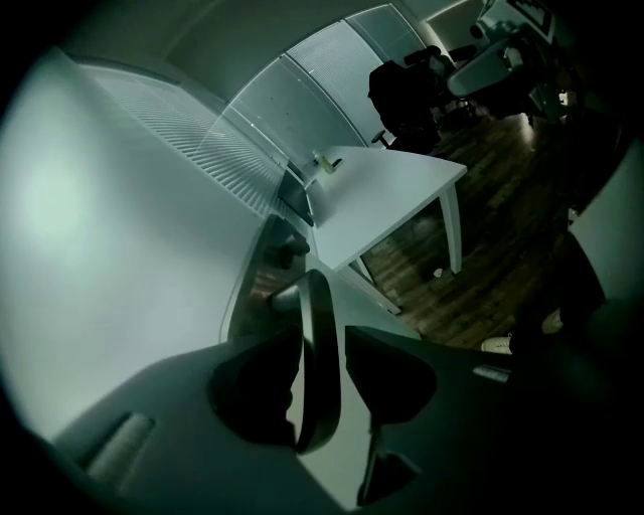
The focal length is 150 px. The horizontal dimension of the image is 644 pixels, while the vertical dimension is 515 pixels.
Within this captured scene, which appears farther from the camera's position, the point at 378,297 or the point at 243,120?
the point at 243,120

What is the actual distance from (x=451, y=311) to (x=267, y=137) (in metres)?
3.00

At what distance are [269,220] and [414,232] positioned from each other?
1.33 metres

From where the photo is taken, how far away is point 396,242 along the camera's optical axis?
126.7 cm

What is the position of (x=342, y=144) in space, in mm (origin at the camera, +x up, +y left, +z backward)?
(1831, -330, -2224)

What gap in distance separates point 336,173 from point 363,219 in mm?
658

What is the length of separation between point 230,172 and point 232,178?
0.05 meters

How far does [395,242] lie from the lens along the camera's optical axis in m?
1.28

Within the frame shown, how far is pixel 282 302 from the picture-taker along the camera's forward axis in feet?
0.36

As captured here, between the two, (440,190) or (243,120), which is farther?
(243,120)

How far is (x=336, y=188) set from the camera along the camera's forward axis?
854mm

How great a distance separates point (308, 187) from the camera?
129.2 centimetres

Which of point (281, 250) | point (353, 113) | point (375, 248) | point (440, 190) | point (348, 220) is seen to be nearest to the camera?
point (281, 250)

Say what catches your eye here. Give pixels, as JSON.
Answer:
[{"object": "handle", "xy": [324, 301]}, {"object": "dark office chair", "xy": [403, 96]}, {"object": "wooden floor", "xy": [482, 272]}]

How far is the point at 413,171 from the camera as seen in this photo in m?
0.48

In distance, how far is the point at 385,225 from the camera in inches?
17.80

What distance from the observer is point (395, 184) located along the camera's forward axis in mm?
515

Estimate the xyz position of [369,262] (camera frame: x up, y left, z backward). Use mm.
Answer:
(-83, -437, -1381)
